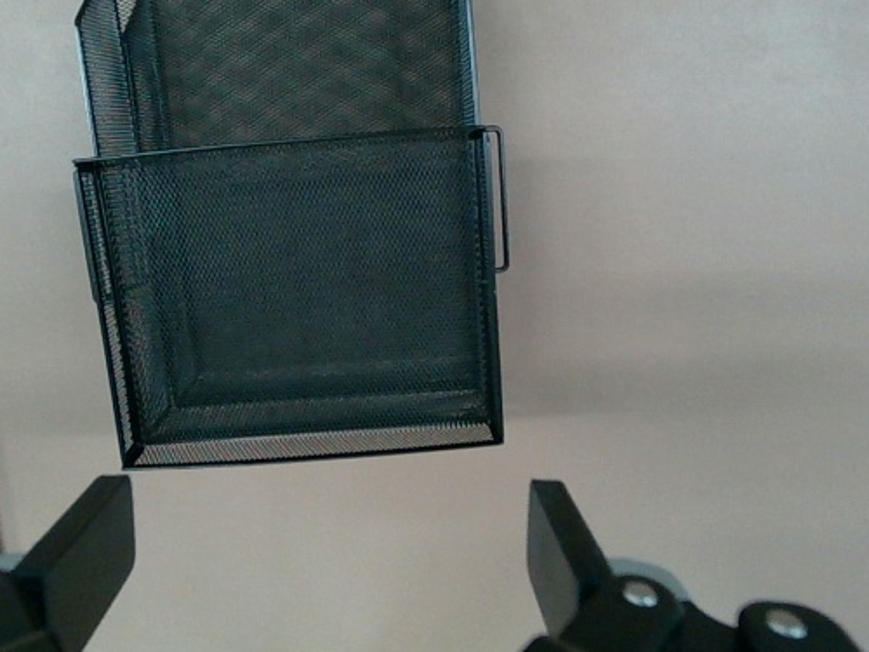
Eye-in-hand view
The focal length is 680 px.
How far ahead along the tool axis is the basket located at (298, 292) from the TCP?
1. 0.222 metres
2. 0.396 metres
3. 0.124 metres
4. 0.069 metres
2
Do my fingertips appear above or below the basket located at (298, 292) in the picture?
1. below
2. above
1
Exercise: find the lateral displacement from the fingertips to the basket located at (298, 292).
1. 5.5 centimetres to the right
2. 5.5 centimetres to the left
2
